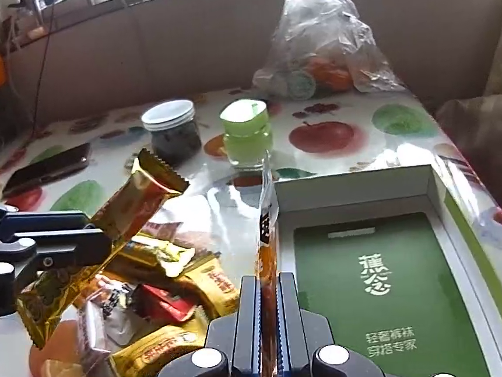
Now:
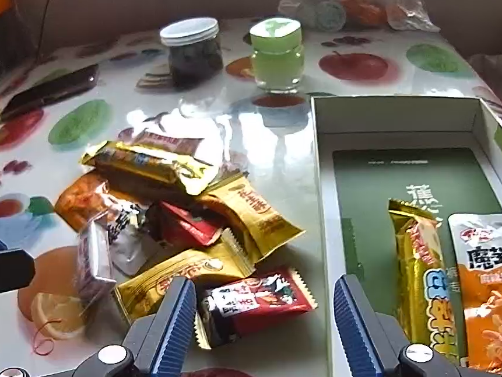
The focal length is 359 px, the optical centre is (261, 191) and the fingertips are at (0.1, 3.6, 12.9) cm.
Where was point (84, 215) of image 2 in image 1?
[82, 294]
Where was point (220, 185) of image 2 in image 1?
[194, 267]
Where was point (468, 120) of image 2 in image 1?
[423, 186]
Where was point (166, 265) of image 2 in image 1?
[150, 338]
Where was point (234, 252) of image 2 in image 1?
[204, 326]
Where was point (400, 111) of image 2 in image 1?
[355, 185]
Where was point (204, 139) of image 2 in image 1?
[182, 223]
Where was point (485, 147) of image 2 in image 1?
[438, 211]
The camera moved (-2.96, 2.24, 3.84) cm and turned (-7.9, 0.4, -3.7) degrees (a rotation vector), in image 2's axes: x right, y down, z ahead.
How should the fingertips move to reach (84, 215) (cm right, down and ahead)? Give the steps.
Same point in image 1: (82, 294)
Lens distortion: too large to triangulate
Depth by eye ~ 25.0 cm
Right of the camera ~ -13.6 cm
Down from the camera ~ 1.8 cm
Offset = (right, down, depth) - fingertips = (-13.6, 1.8, 25.0) - (0.1, 3.6, 12.9) = (-13.7, -1.8, 12.1) cm
Between the fingers? no
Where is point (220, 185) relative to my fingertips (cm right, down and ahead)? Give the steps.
Same point in image 1: (194, 267)
Lens distortion: too large to triangulate
Depth by eye ~ 25.3 cm
Right of the camera = (x - centre x) * depth / focal length = (220 - 261) * 25.3 / 359 = -2.9 cm
Down from the camera = (y - centre y) * depth / focal length = (185 - 191) * 25.3 / 359 = -0.4 cm
Offset = (right, down, depth) - fingertips = (-2.9, -0.4, 25.3) - (0.1, 3.6, 12.9) = (-3.0, -4.0, 12.4) cm
Between the fingers? no
